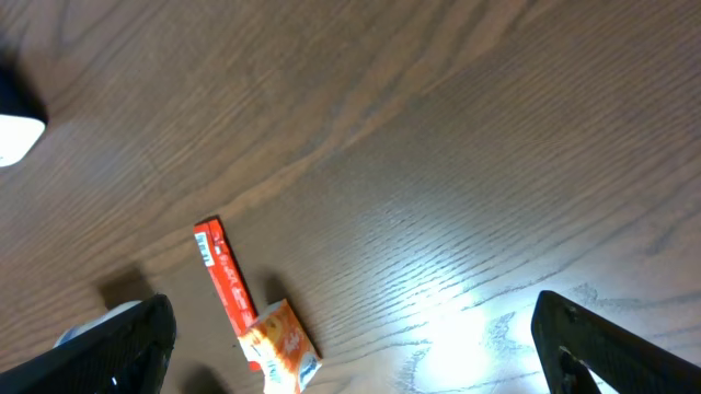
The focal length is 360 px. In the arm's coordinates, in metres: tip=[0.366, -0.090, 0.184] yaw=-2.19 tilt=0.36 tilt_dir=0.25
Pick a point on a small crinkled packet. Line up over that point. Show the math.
Small crinkled packet: pixel (276, 344)
Spot straight below the gripper: (418, 193)
Offset right in the picture ≈ -0.107 m
Offset up in the picture ≈ -0.127 m
Picture right, in the arm's axes = (cos(yaw), sin(yaw)) = (cos(-2.19), sin(-2.19)) = (-0.580, -0.814)
Picture up, in the arm's axes = (-sin(yaw), cos(yaw)) = (0.814, -0.580)
Move = offset right * picture right + offset up * picture up = -0.107 * (-0.580, -0.814) + (-0.127) * (0.814, -0.580) = (-0.041, 0.161) m
Goal = tip + move = (0.366, -0.090) + (-0.041, 0.161) = (0.325, 0.071) m
Distance to move = sqrt((-0.041)^2 + 0.161^2) = 0.166 m
Already lined up (within 0.02 m)? 0.166 >= 0.02, so no
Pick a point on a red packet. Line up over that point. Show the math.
Red packet: pixel (217, 256)
Spot straight below the gripper: (418, 193)
Offset right in the picture ≈ -0.185 m
Offset up in the picture ≈ -0.070 m
Picture right, in the arm's axes = (cos(yaw), sin(yaw)) = (cos(-2.19), sin(-2.19)) = (-0.580, -0.814)
Picture up, in the arm's axes = (-sin(yaw), cos(yaw)) = (0.814, -0.580)
Move = offset right * picture right + offset up * picture up = -0.185 * (-0.580, -0.814) + (-0.070) * (0.814, -0.580) = (0.050, 0.191) m
Goal = tip + move = (0.366, -0.090) + (0.050, 0.191) = (0.416, 0.101) m
Distance to move = sqrt(0.050^2 + 0.191^2) = 0.197 m
Already lined up (within 0.02 m)? 0.197 >= 0.02, so no
